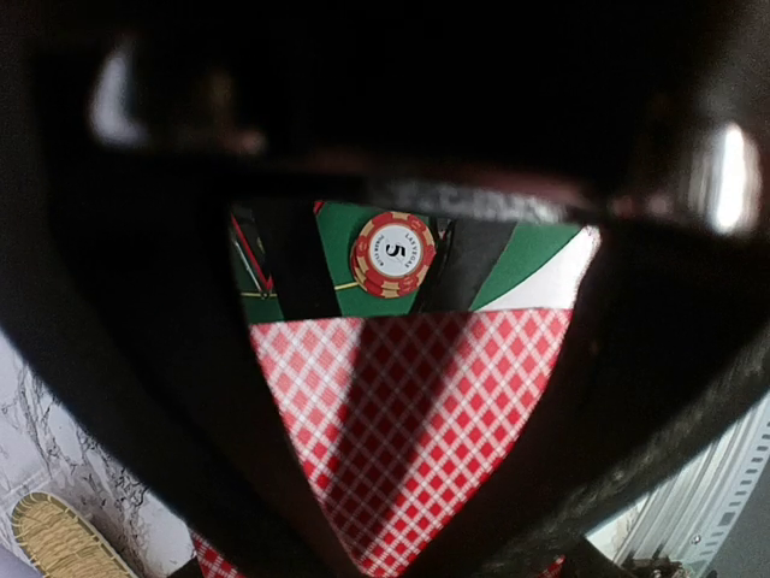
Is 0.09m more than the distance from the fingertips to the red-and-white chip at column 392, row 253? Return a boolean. False
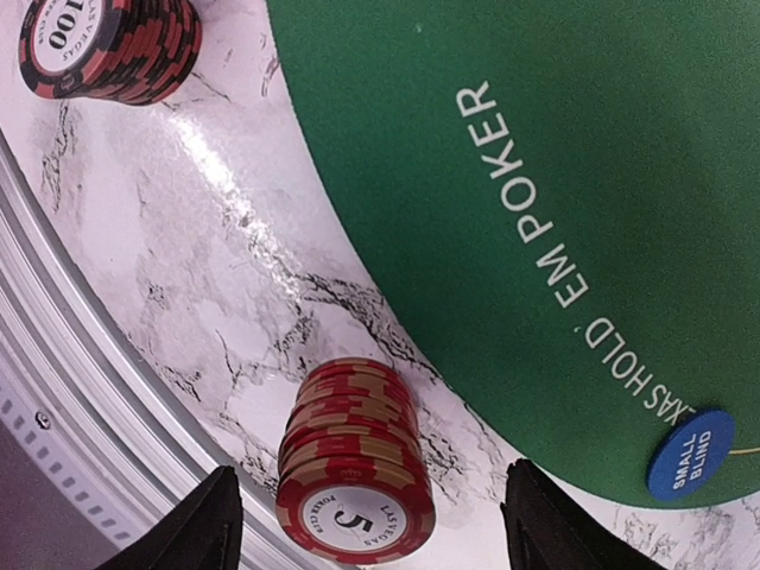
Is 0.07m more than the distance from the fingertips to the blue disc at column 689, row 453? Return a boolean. False
